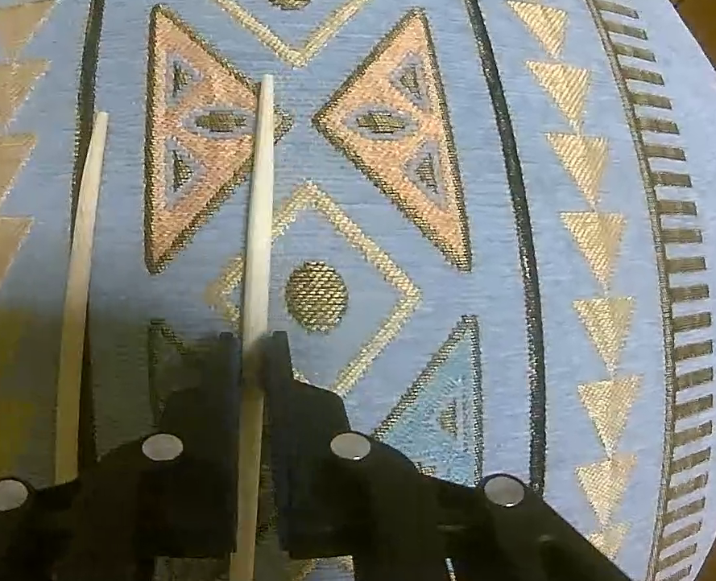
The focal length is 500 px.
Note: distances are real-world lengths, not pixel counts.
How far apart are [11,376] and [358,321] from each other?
103 millimetres

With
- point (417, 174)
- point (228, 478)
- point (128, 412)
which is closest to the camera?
point (228, 478)

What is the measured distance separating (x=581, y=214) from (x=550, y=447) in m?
0.076

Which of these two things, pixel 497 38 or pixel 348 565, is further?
pixel 497 38

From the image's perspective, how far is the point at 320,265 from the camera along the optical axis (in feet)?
0.452

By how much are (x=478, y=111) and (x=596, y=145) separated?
1.92 inches

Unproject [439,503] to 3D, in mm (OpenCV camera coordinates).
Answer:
(14, 34, 73)

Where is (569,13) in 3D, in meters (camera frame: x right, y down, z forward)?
(0.092, -0.106, 0.166)

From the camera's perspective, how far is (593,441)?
150 millimetres

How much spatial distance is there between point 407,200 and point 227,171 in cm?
5.3

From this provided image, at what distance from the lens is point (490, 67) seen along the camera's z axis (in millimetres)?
155

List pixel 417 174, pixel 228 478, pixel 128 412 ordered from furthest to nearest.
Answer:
pixel 417 174, pixel 128 412, pixel 228 478

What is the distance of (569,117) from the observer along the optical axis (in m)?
0.159

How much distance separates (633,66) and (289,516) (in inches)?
7.99

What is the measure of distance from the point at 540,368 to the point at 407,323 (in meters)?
0.047

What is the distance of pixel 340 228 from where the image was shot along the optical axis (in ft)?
0.458

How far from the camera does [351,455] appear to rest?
78 millimetres

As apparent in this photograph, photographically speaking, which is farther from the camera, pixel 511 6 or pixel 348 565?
pixel 511 6

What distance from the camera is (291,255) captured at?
13.6 cm

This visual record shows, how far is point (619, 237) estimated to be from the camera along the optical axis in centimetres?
15.8

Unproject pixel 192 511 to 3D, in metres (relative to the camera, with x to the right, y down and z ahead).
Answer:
(-0.022, 0.033, 0.065)

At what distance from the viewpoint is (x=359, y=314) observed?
5.46 inches

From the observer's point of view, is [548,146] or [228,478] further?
[548,146]
